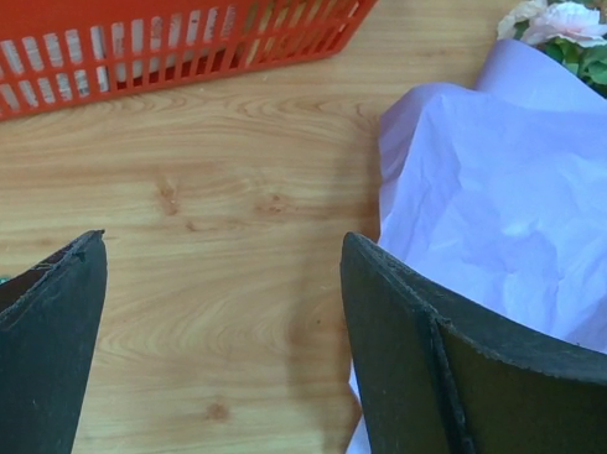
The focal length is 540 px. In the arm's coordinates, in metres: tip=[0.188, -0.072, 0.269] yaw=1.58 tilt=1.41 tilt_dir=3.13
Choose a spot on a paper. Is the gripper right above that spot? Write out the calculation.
Paper: at (563, 203)
Where the gripper would land: (180, 388)
Gap right in the picture ~ 0.288 m
Gap up in the picture ~ 0.131 m
Picture right, in the arm's axes = (cos(yaw), sin(yaw)) = (cos(1.58), sin(1.58)) = (-0.009, 1.000)
Picture up, in the arm's axes = (-sin(yaw), cos(yaw)) = (-1.000, -0.009)
Move = gap right * picture right + gap up * picture up = 0.288 * (-0.009, 1.000) + 0.131 * (-1.000, -0.009) = (-0.134, 0.287) m
Goal = tip + move = (0.188, -0.072) + (-0.134, 0.287) = (0.054, 0.215) m
Length of the move = sqrt((-0.134)**2 + 0.287**2) = 0.317 m
Lined up (within 0.02 m)? 0.317 >= 0.02, so no
